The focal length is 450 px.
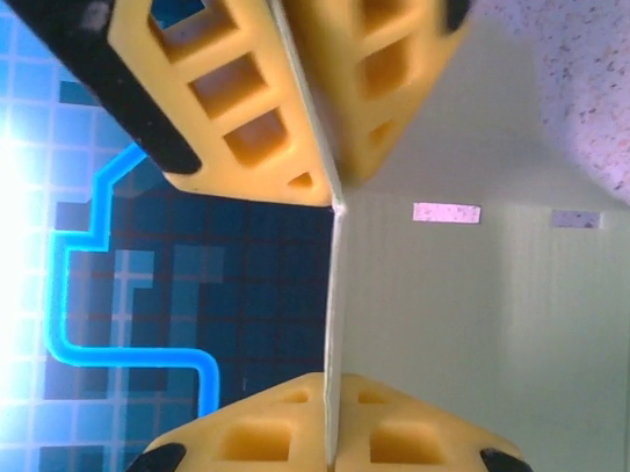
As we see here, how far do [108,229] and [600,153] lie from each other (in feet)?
1.27

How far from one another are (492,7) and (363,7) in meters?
0.21

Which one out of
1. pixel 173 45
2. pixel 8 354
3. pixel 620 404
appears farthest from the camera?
pixel 8 354

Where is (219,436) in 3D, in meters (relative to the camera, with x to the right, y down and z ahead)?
(-0.014, 0.029, 0.066)

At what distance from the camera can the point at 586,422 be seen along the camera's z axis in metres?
0.16

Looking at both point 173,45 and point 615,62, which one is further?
point 615,62

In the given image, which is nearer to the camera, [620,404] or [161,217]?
[620,404]

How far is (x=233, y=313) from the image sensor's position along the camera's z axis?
42.7 cm

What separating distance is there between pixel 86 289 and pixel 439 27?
0.41 metres

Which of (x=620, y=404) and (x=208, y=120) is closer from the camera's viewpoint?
(x=208, y=120)

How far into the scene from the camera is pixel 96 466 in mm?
409

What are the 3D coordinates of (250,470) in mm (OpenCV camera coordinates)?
(-8, 30, 58)

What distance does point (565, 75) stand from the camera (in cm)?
18.2

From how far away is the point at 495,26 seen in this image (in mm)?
232

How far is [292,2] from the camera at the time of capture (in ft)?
0.21

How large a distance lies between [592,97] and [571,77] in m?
0.02

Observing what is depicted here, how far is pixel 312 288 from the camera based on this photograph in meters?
0.44

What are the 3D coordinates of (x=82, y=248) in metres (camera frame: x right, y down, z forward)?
(-0.209, 0.011, 0.410)

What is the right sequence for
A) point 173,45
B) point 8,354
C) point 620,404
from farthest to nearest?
point 8,354 → point 620,404 → point 173,45

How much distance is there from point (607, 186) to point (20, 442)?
1.577ft

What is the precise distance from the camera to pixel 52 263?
16.00 inches

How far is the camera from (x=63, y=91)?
40.9 centimetres

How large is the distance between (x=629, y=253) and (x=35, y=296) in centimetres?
43.9
